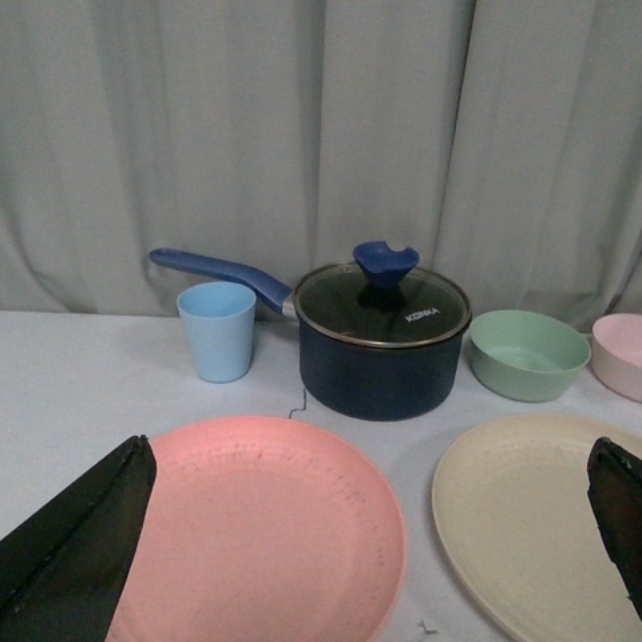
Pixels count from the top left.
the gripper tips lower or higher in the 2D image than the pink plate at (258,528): higher
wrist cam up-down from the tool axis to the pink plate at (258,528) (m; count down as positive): 0.254
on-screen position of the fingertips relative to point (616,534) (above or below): above
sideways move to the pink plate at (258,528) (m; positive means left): 0.047
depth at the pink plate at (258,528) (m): 0.391
